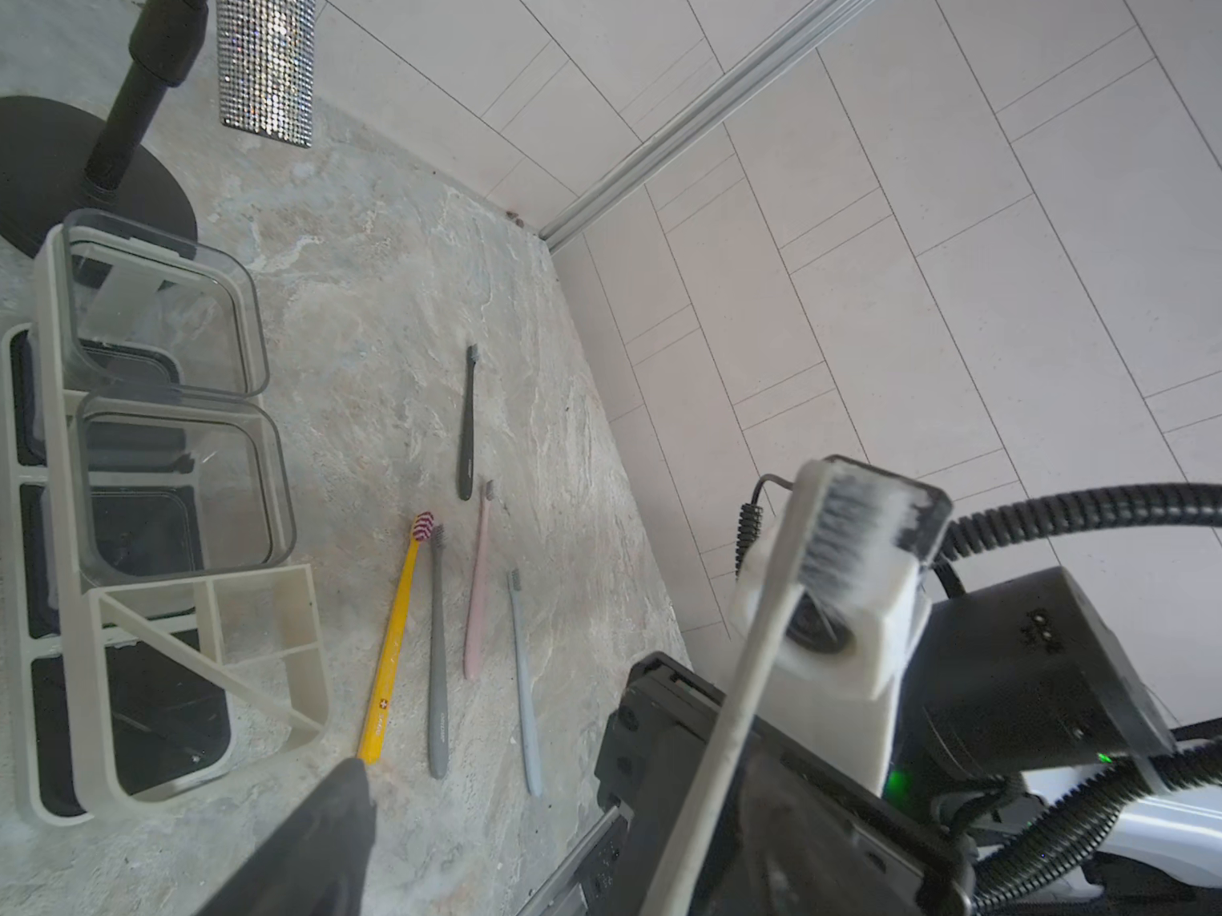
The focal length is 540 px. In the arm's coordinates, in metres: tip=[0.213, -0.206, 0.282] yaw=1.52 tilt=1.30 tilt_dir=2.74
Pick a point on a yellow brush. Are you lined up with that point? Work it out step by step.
Yellow brush: pixel (375, 726)
Where the gripper would land if lowered straight down: (74, 857)
Error right in the picture ≈ 0.129 m
Error up in the picture ≈ 0.072 m
Picture right, in the arm's axes = (cos(yaw), sin(yaw)) = (cos(1.52), sin(1.52)) = (0.051, 0.999)
Picture up, in the arm's axes = (-sin(yaw), cos(yaw)) = (-0.999, 0.051)
Move = error right × picture right + error up × picture up = 0.129 × (0.051, 0.999) + 0.072 × (-0.999, 0.051) = (-0.065, 0.133) m
Goal = tip + move = (0.213, -0.206) + (-0.065, 0.133) = (0.148, -0.073) m
Length of the move = √((-0.065)² + 0.133²) = 0.148 m
Lined up (within 0.02 m)? 0.148 ≥ 0.02, so no
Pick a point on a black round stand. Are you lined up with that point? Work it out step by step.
Black round stand: pixel (22, 148)
Where the gripper would land if lowered straight down: (74, 857)
Error right in the picture ≈ -0.167 m
Error up in the picture ≈ 0.294 m
Picture right, in the arm's axes = (cos(yaw), sin(yaw)) = (cos(1.52), sin(1.52)) = (0.051, 0.999)
Picture up, in the arm's axes = (-sin(yaw), cos(yaw)) = (-0.999, 0.051)
Move = error right × picture right + error up × picture up = -0.167 × (0.051, 0.999) + 0.294 × (-0.999, 0.051) = (-0.302, -0.152) m
Goal = tip + move = (0.213, -0.206) + (-0.302, -0.152) = (-0.089, -0.358) m
Length of the move = √((-0.302)² + (-0.152)²) = 0.338 m
Lined up (within 0.02 m)? 0.338 ≥ 0.02, so no
